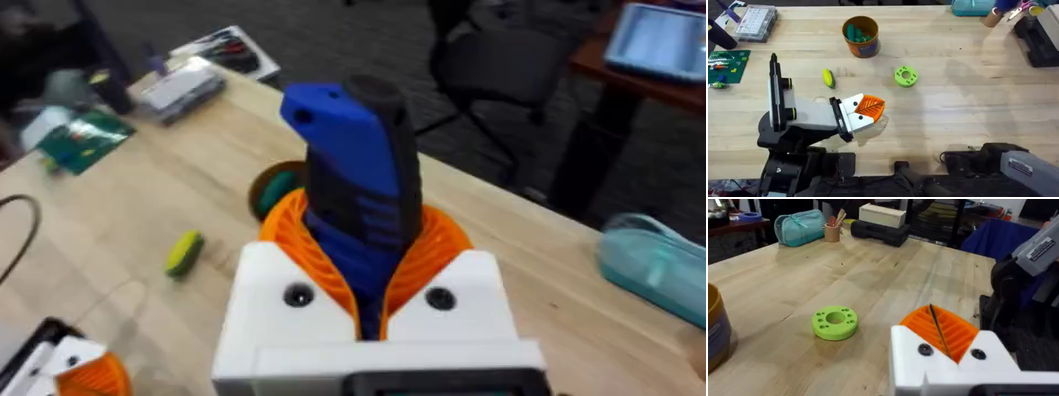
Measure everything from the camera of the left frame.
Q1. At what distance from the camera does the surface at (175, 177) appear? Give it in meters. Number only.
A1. 0.821

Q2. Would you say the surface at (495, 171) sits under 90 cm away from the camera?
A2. No

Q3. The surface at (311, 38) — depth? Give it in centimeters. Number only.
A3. 283.9

